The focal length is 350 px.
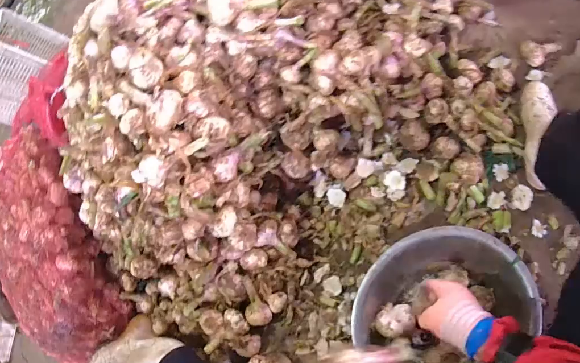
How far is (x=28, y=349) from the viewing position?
113.8 cm

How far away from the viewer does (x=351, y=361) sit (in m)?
0.330

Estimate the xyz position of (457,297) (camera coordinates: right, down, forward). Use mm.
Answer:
(207, 140, 385)

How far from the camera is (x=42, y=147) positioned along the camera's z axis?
2.385 ft

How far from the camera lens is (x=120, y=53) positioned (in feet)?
1.683

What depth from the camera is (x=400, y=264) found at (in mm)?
579

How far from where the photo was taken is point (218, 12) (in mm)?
537

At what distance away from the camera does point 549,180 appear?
1.582 feet

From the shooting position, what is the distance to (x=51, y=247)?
660 millimetres

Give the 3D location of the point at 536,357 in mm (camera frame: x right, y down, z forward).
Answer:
(249, 170, 259)

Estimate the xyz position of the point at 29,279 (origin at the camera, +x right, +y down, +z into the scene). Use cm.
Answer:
(-63.8, 19.9, 65.8)

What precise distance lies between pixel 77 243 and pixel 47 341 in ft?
1.005

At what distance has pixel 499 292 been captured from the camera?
551mm
